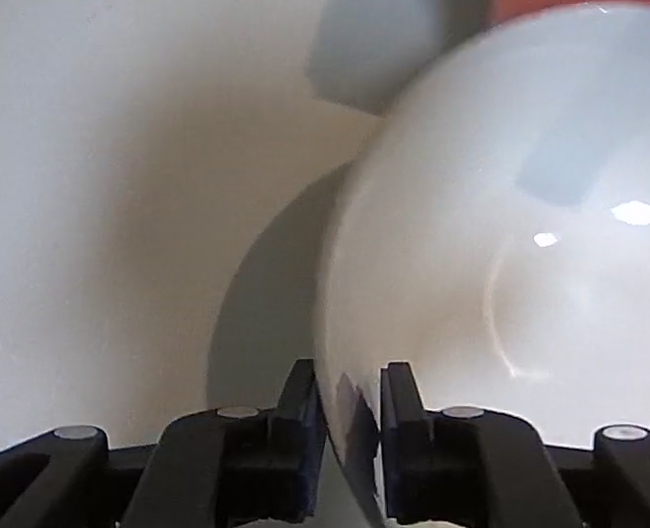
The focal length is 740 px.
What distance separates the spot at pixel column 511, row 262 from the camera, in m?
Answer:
0.198 m
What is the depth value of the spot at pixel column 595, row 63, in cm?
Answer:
16.6 cm
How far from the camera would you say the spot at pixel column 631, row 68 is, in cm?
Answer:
16.6 cm
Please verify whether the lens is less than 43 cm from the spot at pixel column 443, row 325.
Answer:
yes
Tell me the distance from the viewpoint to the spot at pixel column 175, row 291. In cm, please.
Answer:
22.2 cm
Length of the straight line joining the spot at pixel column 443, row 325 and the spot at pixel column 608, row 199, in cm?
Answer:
5.6 cm
